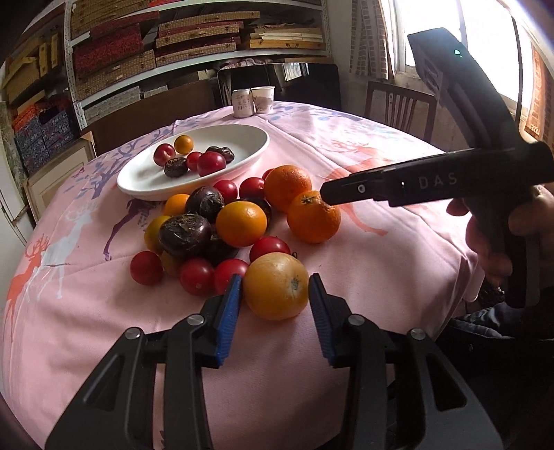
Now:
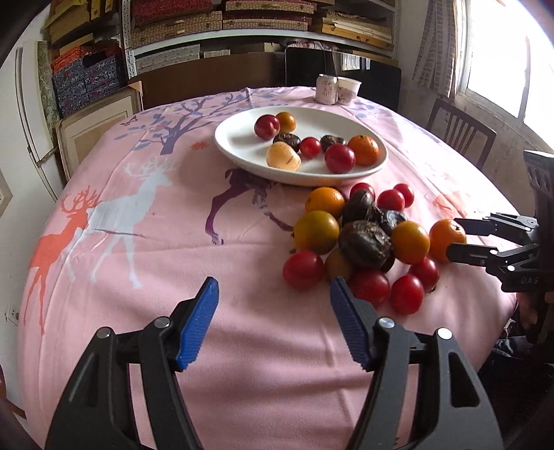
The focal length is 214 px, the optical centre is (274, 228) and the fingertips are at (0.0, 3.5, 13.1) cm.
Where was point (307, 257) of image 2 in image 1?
[142, 256]
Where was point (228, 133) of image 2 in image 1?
[133, 169]
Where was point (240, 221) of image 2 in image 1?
[128, 239]
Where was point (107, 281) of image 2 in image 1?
[45, 298]
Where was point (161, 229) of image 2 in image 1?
[79, 257]
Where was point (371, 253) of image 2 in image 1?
[173, 241]
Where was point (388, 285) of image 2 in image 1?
[210, 270]
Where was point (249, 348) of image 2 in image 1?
[107, 333]
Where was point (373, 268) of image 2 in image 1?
[189, 255]
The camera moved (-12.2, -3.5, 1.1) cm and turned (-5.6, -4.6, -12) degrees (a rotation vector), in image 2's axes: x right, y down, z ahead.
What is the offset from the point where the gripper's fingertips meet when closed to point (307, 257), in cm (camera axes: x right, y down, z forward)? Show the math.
In image 1: (142, 256)
Lens distortion: too large to triangulate
Depth by eye ≈ 15.0 cm
Right of the camera = (x - centre x) * depth / focal length = (307 - 274) * 15.0 / 214 = 2.3 cm
Down from the camera = (y - centre y) * depth / focal length = (257 - 228) * 15.0 / 214 = 2.0 cm
From the fingertips = (right, down, depth) - fingertips = (2.3, 2.0, 15.0) - (0.0, 3.5, 13.1) = (2.3, -1.5, 1.9) cm
Between the fingers? no
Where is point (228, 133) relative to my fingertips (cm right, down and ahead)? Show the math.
In image 1: (133, 169)
Lens distortion: too large to triangulate
Depth by eye ≈ 30.2 cm
Right of the camera ≈ -7.1 cm
Down from the camera ≈ -14.7 cm
From the fingertips = (right, down, depth) - fingertips = (-7.1, -14.7, 30.2) - (0.0, 3.5, 13.1) = (-7.1, -18.2, 17.1) cm
Between the fingers? no
